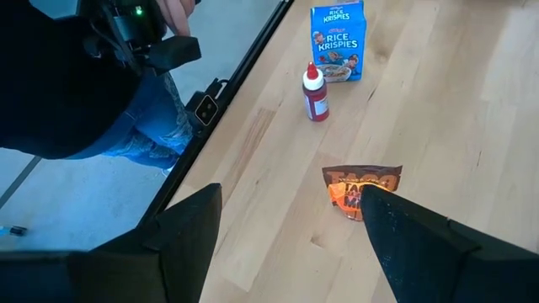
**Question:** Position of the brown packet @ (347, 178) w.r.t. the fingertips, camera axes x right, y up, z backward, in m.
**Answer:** 0.076, -0.013, -0.190

